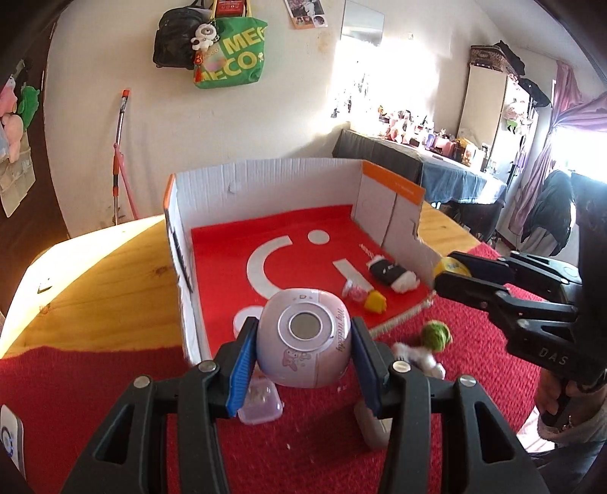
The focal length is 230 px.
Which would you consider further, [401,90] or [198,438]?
[401,90]

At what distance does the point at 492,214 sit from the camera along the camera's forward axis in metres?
1.339

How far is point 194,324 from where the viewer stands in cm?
19.4

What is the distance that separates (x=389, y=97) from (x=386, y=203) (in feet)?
4.630

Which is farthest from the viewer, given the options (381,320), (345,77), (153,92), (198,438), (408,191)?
(345,77)

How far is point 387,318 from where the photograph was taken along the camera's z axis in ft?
0.754

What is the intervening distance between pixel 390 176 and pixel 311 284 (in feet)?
0.594

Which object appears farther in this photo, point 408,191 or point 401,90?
point 401,90

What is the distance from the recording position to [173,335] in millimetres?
198

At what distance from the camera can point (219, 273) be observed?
0.265 m

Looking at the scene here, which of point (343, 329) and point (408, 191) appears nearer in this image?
point (343, 329)

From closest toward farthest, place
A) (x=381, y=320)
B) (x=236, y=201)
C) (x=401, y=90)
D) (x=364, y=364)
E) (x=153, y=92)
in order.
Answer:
(x=364, y=364) < (x=381, y=320) < (x=236, y=201) < (x=153, y=92) < (x=401, y=90)

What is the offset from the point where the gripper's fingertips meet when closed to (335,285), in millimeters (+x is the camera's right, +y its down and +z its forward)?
(37, -9, 137)

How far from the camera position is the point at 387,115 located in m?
1.183

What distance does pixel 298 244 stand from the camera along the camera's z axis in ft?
1.067

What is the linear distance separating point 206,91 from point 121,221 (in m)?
0.846

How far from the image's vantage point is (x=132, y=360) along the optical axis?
16.3cm

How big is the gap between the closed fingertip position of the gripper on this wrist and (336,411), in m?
0.092

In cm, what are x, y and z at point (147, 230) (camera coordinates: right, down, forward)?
(-26.9, -5.8, 33.2)

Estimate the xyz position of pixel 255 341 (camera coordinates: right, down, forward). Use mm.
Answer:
(-23, 37, 106)

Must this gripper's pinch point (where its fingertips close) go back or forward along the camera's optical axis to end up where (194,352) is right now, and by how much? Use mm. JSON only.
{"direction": "forward", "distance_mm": 22}

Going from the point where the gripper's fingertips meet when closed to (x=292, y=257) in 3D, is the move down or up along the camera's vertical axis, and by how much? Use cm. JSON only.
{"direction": "up", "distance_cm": 4.3}

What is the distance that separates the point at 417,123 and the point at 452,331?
1.486 meters

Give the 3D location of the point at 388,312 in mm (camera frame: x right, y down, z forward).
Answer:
(92, 53, 236)

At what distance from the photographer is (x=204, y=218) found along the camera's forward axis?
0.927 feet

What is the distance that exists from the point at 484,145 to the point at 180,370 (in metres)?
1.920

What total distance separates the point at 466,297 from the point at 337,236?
0.243m
